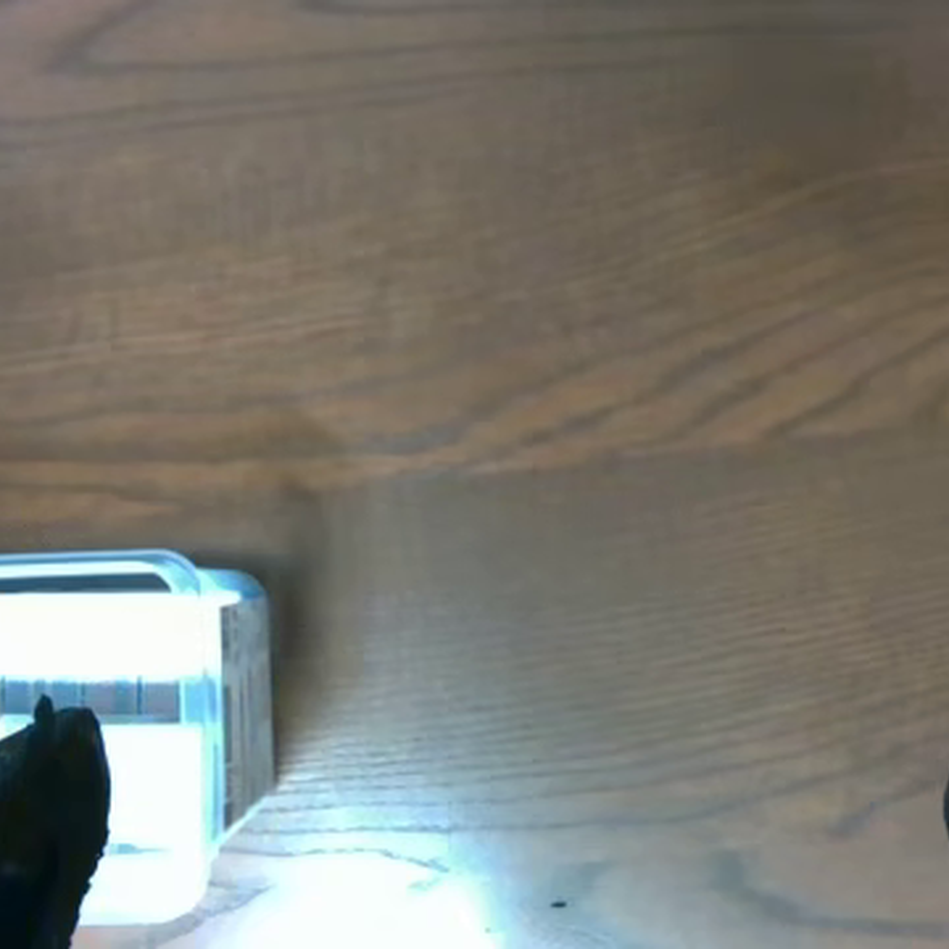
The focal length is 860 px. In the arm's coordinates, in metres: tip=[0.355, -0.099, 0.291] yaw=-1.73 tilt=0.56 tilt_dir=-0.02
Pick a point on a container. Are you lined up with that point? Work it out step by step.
Container: pixel (228, 657)
Where the gripper would land: (586, 631)
Error right in the picture ≈ -0.149 m
Error up in the picture ≈ -0.011 m
Picture right, in the arm's axes = (cos(yaw), sin(yaw)) = (cos(-1.73), sin(-1.73)) = (-0.159, -0.987)
Picture up, in the arm's axes = (-sin(yaw), cos(yaw)) = (0.987, -0.159)
Move = error right * picture right + error up * picture up = -0.149 * (-0.159, -0.987) + (-0.011) * (0.987, -0.159) = (0.013, 0.149) m
New position = tip + move = (0.355, -0.099) + (0.013, 0.149) = (0.368, 0.050) m
Length of the move = sqrt(0.013^2 + 0.149^2) = 0.150 m
Lined up (within 0.02 m)? 0.150 >= 0.02, so no
